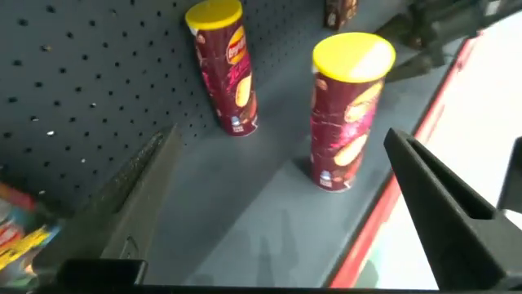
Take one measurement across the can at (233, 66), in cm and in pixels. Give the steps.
Real size: about 6.8 cm
Endpoints: (202, 71), (250, 64)
Apparent size = sqrt((250 - 202)^2 + (71 - 64)^2) = 49 px
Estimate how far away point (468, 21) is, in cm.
33.4
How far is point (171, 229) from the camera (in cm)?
37.4
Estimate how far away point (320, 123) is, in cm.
28.0
